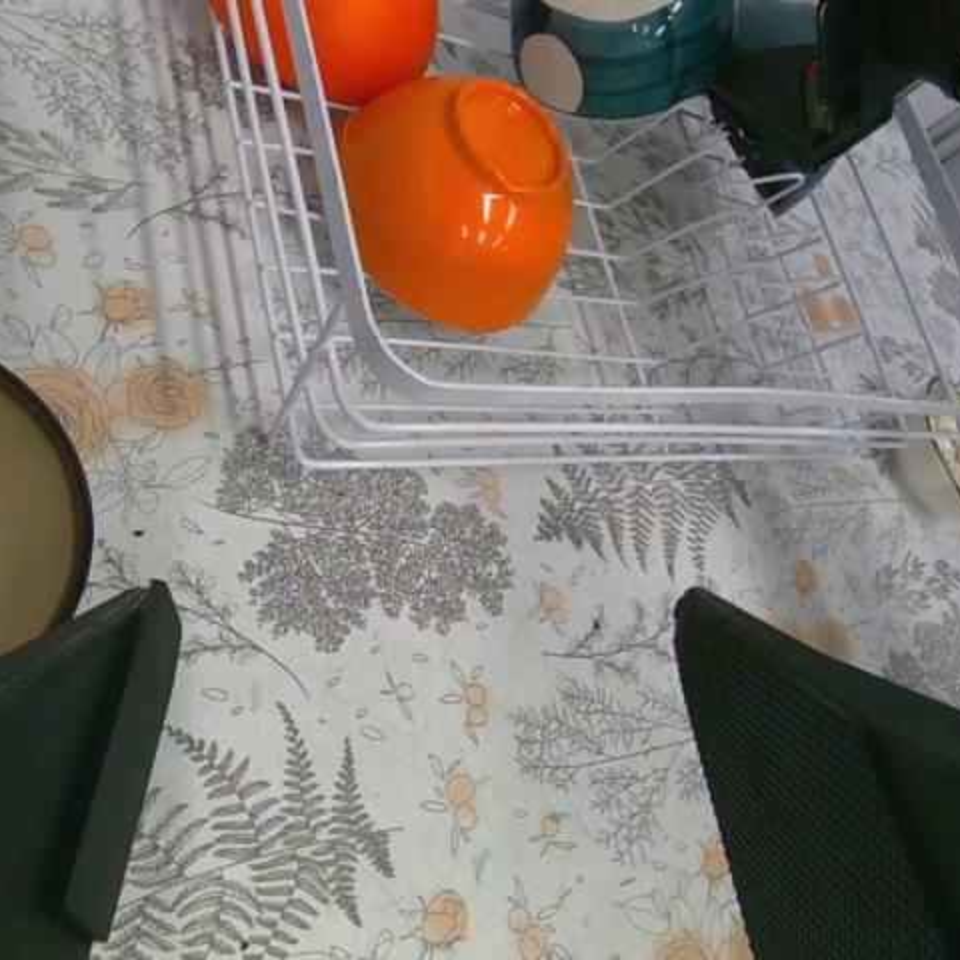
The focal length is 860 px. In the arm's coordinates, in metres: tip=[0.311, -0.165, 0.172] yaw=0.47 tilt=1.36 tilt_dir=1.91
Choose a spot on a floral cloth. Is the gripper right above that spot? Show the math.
Floral cloth: at (431, 799)
Spot straight below the gripper: (166, 736)
Error right in the picture ≈ 0.099 m
Error up in the picture ≈ -0.013 m
Picture right, in the arm's axes = (cos(yaw), sin(yaw)) = (cos(0.47), sin(0.47)) = (0.892, 0.453)
Picture up, in the arm's axes = (-sin(yaw), cos(yaw)) = (-0.453, 0.892)
Move = error right × picture right + error up × picture up = 0.099 × (0.892, 0.453) + (-0.013) × (-0.453, 0.892) = (0.094, 0.033) m
Goal = tip + move = (0.311, -0.165) + (0.094, 0.033) = (0.405, -0.132) m
Length of the move = √(0.094² + 0.033²) = 0.100 m
Lined up (within 0.02 m)? 0.100 ≥ 0.02, so no
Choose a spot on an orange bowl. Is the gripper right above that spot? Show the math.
Orange bowl: at (455, 155)
Spot straight below the gripper: (166, 736)
Error right in the picture ≈ 0.061 m
Error up in the picture ≈ 0.213 m
Picture right, in the arm's axes = (cos(yaw), sin(yaw)) = (cos(0.47), sin(0.47)) = (0.892, 0.453)
Picture up, in the arm's axes = (-sin(yaw), cos(yaw)) = (-0.453, 0.892)
Move = error right × picture right + error up × picture up = 0.061 × (0.892, 0.453) + 0.213 × (-0.453, 0.892) = (-0.042, 0.218) m
Goal = tip + move = (0.311, -0.165) + (-0.042, 0.218) = (0.269, 0.053) m
Length of the move = √((-0.042)² + 0.218²) = 0.222 m
Lined up (within 0.02 m)? 0.222 ≥ 0.02, so no
